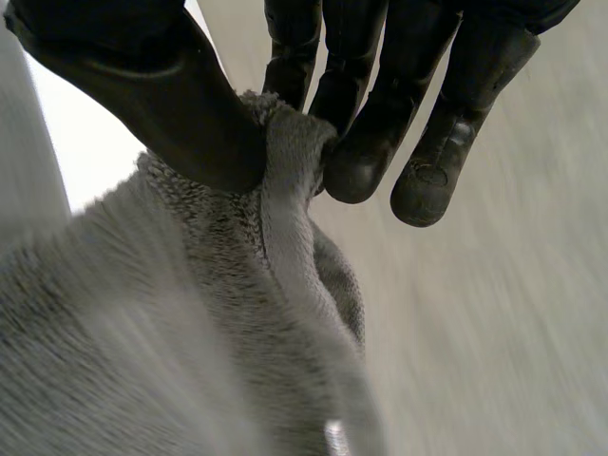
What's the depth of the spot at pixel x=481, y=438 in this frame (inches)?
Approx. 21.1 in.
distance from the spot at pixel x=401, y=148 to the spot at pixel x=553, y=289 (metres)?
Approx. 0.289 m.
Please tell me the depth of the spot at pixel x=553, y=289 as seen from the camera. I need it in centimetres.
Approx. 50.6 cm.
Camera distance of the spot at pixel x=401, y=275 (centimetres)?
Approx. 58.2 cm.
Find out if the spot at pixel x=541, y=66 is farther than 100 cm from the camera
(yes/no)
No.
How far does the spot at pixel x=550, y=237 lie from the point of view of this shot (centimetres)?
Approx. 50.8 cm.
